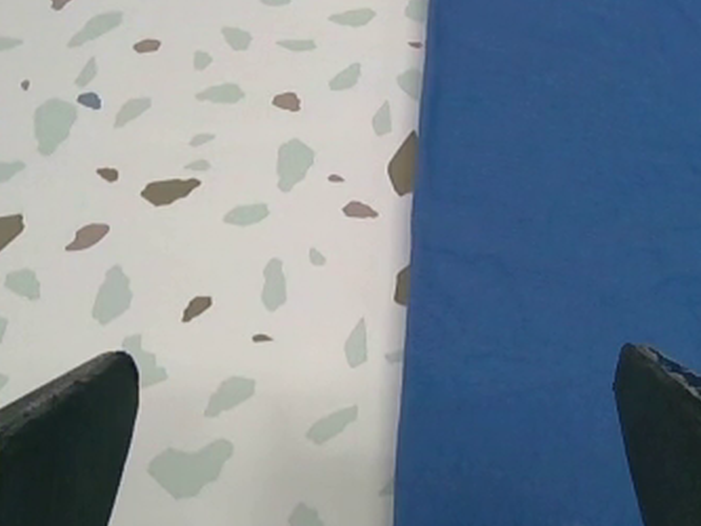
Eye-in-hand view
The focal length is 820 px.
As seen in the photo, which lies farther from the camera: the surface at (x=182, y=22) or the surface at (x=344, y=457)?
the surface at (x=182, y=22)
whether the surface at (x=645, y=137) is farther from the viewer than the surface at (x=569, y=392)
yep
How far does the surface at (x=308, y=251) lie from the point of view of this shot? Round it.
10in
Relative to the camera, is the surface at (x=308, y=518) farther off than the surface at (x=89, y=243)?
nope
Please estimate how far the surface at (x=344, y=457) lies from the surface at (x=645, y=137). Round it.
5in
